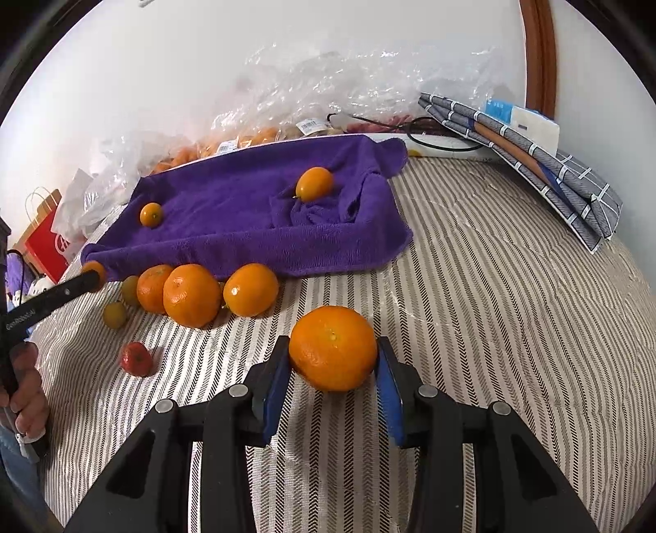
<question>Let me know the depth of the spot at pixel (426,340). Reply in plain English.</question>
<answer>It's roughly 13.2cm from the lens.</answer>
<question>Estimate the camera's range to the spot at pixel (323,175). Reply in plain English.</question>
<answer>Approximately 22.1cm.</answer>
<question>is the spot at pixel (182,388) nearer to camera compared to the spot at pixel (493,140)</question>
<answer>yes</answer>
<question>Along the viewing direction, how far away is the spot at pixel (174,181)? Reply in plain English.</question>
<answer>It's about 32.6cm away.</answer>
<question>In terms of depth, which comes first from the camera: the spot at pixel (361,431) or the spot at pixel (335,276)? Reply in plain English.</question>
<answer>The spot at pixel (361,431), it seems.</answer>
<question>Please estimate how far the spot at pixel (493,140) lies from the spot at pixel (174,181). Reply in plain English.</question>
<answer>Roughly 45.7cm in a straight line.</answer>
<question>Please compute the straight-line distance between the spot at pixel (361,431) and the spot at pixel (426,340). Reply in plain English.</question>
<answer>6.1cm</answer>
